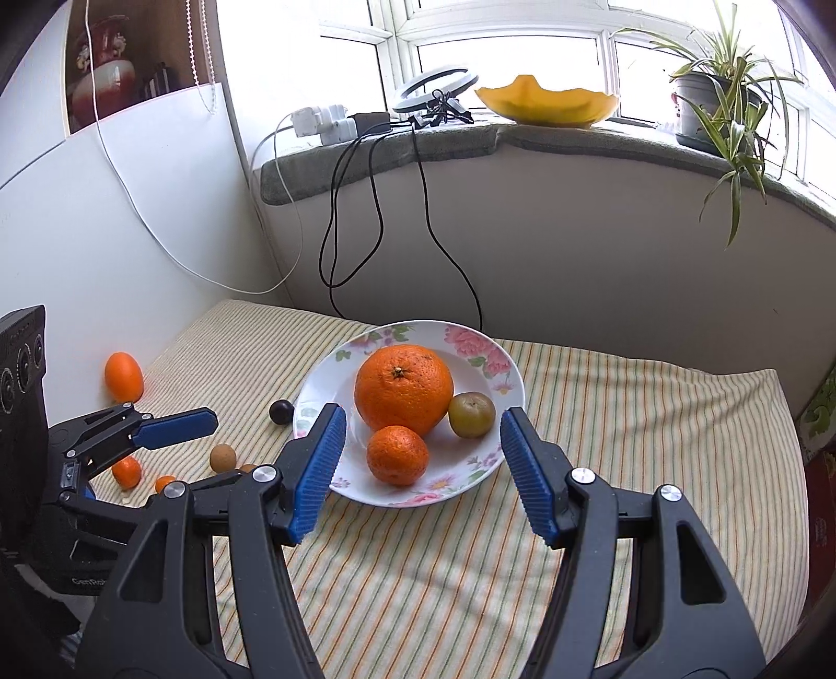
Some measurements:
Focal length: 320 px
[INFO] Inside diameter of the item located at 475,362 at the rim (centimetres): 16.7
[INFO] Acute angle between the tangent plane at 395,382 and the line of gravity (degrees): 71
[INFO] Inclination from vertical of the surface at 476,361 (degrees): 58
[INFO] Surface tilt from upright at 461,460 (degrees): 63
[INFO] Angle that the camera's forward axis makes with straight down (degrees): 50
